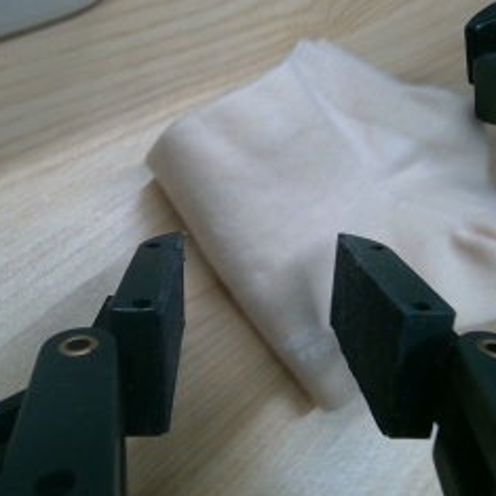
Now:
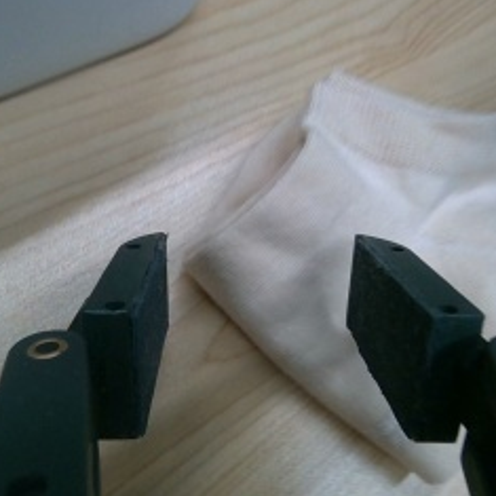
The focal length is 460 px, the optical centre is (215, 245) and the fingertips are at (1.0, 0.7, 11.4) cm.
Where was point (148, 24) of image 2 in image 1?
[66, 1]
